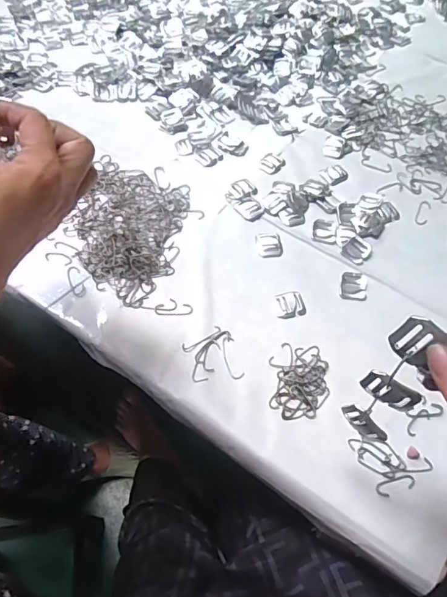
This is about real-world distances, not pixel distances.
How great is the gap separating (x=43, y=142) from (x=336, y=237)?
1.269 ft

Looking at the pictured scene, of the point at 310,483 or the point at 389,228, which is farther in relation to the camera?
the point at 389,228

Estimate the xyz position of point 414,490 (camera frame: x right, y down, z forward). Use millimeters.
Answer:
(178, 179, 413)

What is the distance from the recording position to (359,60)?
0.79m

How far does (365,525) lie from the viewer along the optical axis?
402 mm

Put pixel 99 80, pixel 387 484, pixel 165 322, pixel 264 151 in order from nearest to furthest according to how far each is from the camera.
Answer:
pixel 387 484 < pixel 165 322 < pixel 264 151 < pixel 99 80

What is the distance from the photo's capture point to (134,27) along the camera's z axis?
0.81 metres

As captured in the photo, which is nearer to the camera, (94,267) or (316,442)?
(316,442)

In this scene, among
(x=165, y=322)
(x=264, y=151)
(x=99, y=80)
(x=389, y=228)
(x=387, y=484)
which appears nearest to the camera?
(x=387, y=484)

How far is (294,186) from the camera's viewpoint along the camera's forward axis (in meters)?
0.62

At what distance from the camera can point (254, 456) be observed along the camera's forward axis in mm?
433

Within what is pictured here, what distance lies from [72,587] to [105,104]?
0.93 m

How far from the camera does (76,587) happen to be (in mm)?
926

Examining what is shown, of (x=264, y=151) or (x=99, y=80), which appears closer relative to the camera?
(x=264, y=151)

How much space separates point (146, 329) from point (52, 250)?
0.16 m

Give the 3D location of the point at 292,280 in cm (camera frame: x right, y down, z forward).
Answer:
(8.3, -2.1, 53.7)

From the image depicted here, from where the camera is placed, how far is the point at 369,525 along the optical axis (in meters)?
0.40

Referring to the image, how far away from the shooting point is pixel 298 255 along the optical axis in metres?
0.56

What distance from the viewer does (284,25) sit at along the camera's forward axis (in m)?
0.79

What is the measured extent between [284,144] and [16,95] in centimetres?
42.3

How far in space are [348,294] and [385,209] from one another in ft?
0.49

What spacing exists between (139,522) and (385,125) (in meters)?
0.71

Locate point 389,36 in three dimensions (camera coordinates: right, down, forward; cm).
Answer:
(30.3, -47.6, 83.7)
